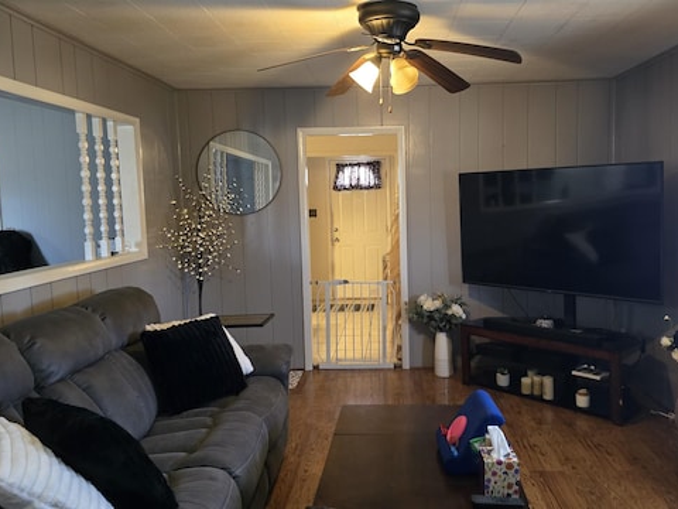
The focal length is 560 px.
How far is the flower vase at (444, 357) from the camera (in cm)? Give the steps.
Edges: (443, 332), (443, 378)
Physical size ≈ 38.4 cm
Size in the image = 378 − 332 = 46 px
Depth = focal length × physical size / size in the image = 560 × 38.4 / 46 = 467.5 cm
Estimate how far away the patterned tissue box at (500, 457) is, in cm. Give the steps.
Edges: (497, 426), (502, 498)
Physical size ≈ 24.9 cm
Size in the image = √((502 − 497)² + (498 − 426)²) = 72 px
Depth = focal length × physical size / size in the image = 560 × 24.9 / 72 = 193.7 cm
